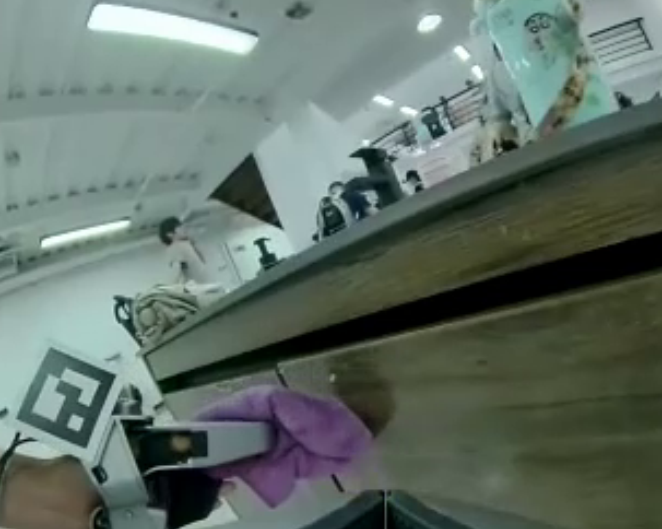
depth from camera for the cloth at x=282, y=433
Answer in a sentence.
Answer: The cloth at x=282, y=433 sits 25.9 centimeters from the camera.
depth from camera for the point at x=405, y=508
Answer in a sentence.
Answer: The point at x=405, y=508 sits 8.1 centimeters from the camera.
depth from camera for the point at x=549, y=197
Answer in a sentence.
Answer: The point at x=549, y=197 sits 15.9 centimeters from the camera.
